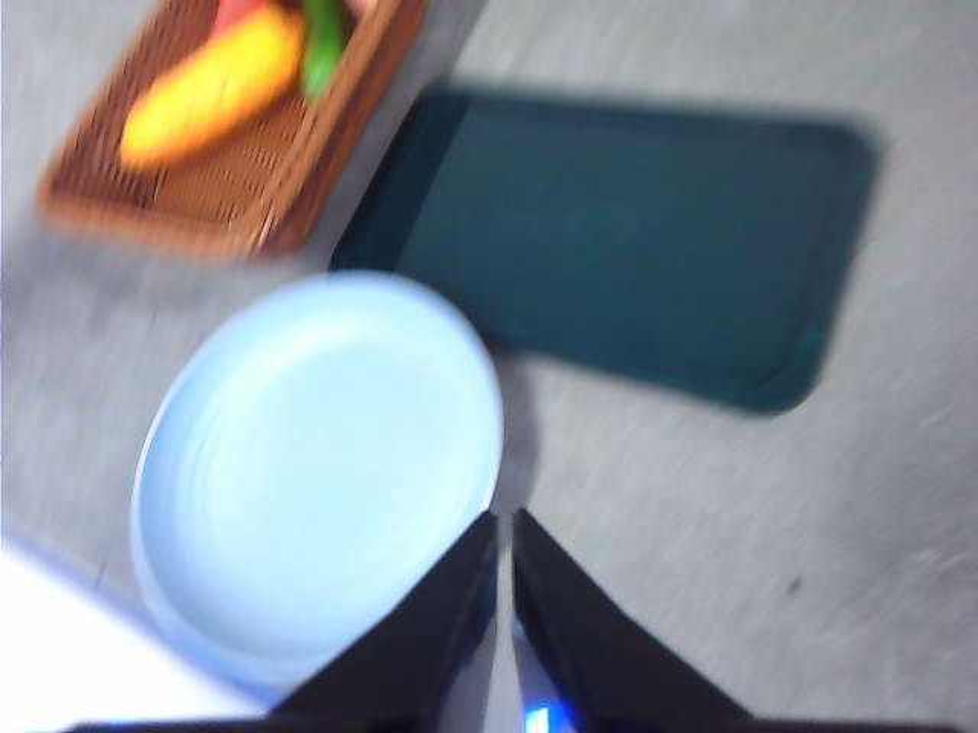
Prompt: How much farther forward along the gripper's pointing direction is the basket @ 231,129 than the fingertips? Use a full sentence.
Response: The fingertips would draw even with the basket @ 231,129 after a forward move of 405 mm.

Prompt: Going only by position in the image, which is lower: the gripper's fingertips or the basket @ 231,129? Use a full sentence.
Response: In the image, the gripper's fingertips appear lower than the basket @ 231,129.

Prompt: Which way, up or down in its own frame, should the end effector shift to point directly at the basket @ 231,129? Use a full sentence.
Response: For pointing at the basket @ 231,129, the required vertical shift in the end effector's frame is up.

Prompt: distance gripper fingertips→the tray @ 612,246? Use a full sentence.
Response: Measured at the fingertips, my distance to the tray @ 612,246 is 253 mm.

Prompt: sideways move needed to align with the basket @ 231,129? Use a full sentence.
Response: For the fingers to line up with the basket @ 231,129, the hand should shift 188 mm left.

